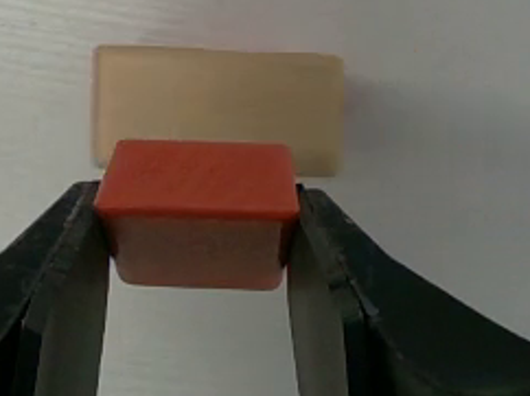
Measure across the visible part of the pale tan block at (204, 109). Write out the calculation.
True size ~ 5.9 cm
Endpoints: (92, 105), (342, 115)
Size in pixels = sqrt((342 - 92)**2 + (115 - 105)**2) = 250 px
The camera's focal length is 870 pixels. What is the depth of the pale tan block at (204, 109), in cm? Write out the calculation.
Distance = focal length * true size / size in pixels = 870 * 5.9 / 250 = 20.5 cm
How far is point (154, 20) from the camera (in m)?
0.29
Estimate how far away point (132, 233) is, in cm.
13.8
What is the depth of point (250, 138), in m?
0.20
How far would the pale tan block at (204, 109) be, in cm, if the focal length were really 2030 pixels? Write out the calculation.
Distance = focal length * true size / size in pixels = 2030 * 5.9 / 250 = 47.9 cm
